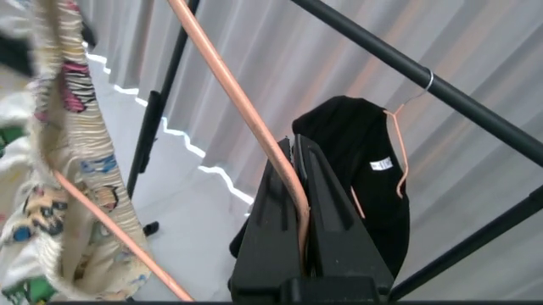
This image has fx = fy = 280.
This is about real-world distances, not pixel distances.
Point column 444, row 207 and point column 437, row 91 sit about 85.3cm from each other.
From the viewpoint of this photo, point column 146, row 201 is 131.1cm away.
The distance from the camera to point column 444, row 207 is 106.8cm.
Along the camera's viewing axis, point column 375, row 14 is 97.8cm out.
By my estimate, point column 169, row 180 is 146.8cm from the camera.
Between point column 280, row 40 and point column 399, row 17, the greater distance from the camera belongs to point column 280, row 40.
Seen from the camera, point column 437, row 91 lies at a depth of 40.5cm.
